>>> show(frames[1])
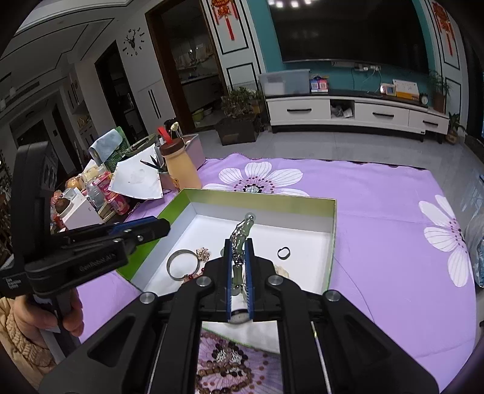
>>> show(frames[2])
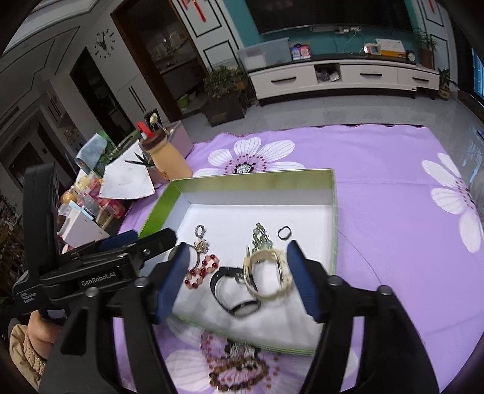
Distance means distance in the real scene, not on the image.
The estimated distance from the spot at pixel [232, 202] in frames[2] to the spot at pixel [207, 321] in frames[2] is 0.201 m.
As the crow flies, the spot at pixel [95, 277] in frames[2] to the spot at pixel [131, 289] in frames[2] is 0.056 m.
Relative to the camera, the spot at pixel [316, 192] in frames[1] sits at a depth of 0.366 m.
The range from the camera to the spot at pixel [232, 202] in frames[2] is 0.328 m.
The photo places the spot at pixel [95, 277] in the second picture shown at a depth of 0.092 m.
